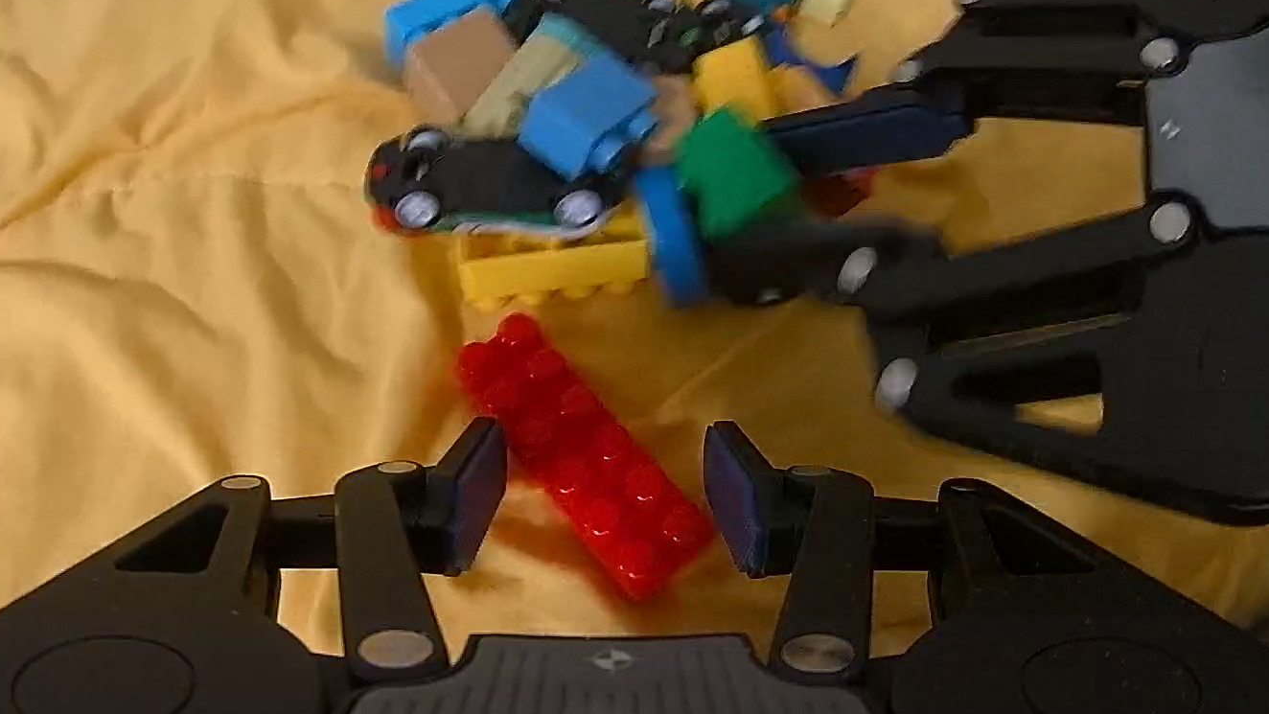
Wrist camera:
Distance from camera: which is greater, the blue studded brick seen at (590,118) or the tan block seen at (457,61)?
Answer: tan block
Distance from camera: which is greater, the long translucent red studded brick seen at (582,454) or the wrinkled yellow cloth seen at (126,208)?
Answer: wrinkled yellow cloth
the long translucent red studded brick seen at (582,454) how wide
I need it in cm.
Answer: 2.3
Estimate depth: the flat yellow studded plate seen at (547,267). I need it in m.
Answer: 0.186
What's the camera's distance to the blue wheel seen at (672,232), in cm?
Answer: 17.6
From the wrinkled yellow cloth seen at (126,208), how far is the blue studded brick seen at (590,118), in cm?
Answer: 15.8
